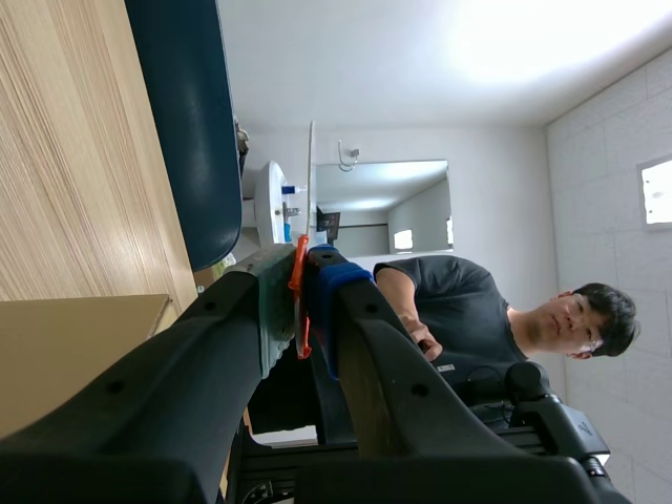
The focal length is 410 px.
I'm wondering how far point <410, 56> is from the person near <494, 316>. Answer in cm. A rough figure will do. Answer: About 128 centimetres
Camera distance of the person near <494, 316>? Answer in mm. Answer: About 1185 millimetres
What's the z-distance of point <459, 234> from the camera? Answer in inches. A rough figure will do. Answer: About 109 inches
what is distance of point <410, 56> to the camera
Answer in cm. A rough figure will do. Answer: About 187 centimetres
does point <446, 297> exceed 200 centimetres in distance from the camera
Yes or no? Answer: No
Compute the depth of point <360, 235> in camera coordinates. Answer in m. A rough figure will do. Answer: About 3.47 metres
